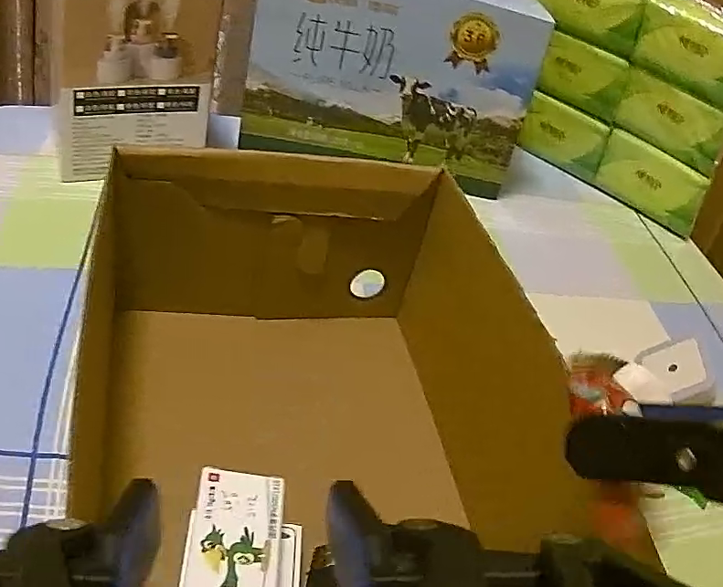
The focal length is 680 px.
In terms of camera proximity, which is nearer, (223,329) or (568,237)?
(223,329)

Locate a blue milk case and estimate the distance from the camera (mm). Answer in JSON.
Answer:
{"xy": [394, 60], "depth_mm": 607}

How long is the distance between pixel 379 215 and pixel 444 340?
0.089m

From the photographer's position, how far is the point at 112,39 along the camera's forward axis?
494 millimetres

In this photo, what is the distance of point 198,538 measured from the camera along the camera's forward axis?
27.0cm

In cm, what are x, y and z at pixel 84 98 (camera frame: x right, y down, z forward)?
(-22.4, -16.5, 51.5)

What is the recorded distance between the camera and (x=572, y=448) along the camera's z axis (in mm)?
188

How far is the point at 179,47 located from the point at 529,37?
31.5 centimetres

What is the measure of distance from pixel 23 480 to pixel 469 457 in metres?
0.253

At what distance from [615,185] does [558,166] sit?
7.7 cm

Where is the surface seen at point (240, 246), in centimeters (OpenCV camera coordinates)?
(-7.8, -3.1, 43.6)

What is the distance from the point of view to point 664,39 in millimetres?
649

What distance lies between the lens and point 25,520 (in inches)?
12.20

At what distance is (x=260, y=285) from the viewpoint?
0.459m

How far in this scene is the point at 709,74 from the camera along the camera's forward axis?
2.082 feet

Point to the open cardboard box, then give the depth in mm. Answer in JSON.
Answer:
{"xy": [485, 316], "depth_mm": 381}

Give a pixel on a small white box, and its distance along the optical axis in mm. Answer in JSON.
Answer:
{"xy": [138, 60], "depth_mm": 516}

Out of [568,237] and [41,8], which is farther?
[41,8]

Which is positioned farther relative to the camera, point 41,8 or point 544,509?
point 41,8

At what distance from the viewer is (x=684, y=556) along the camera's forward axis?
39.6 cm
